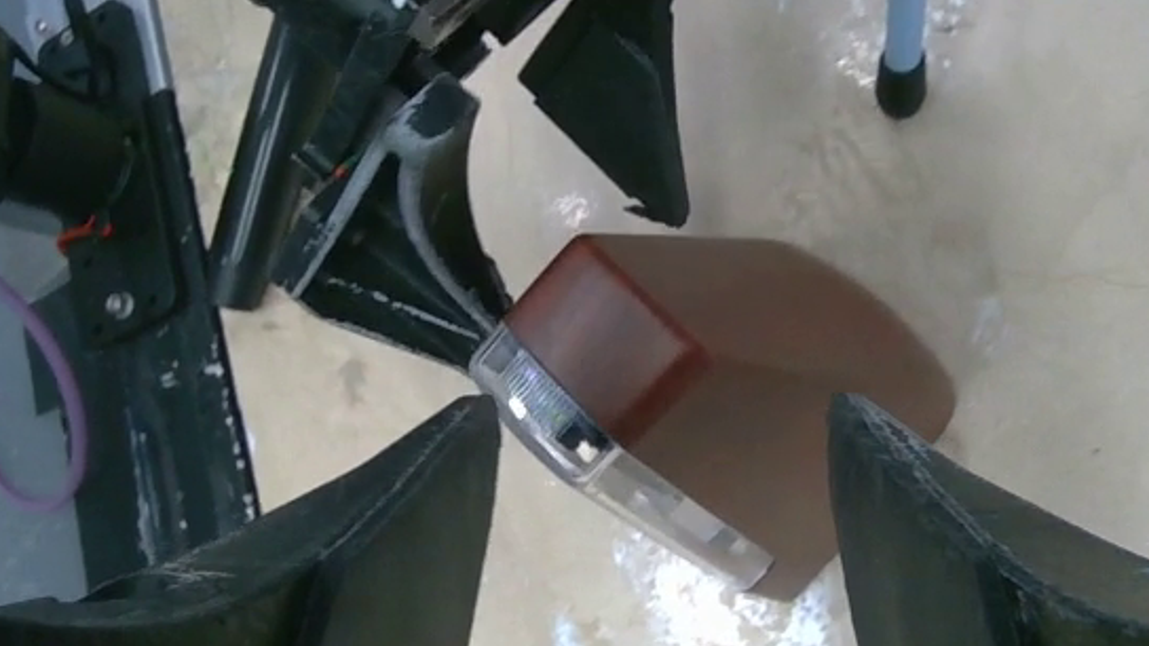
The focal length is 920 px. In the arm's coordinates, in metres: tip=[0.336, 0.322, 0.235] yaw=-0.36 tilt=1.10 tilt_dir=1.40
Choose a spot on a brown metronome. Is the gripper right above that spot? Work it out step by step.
Brown metronome: pixel (670, 355)
Where the gripper would land: (787, 495)
Gap right in the image ≈ -0.005 m
Gap up in the image ≈ 0.023 m
Image right, in the arm's axes = (cos(yaw), sin(yaw)) = (cos(-0.36), sin(-0.36)) = (0.936, -0.352)
Image up, in the arm's axes = (-sin(yaw), cos(yaw)) = (0.352, 0.936)
Move = gap right * image right + gap up * image up = -0.005 * (0.936, -0.352) + 0.023 * (0.352, 0.936) = (0.003, 0.023) m
Target = tip + move = (0.336, 0.322) + (0.003, 0.023) = (0.339, 0.345) m
Distance to move = sqrt(0.003^2 + 0.023^2) = 0.023 m
Lined up (within 0.02 m)? 0.023 >= 0.02, so no
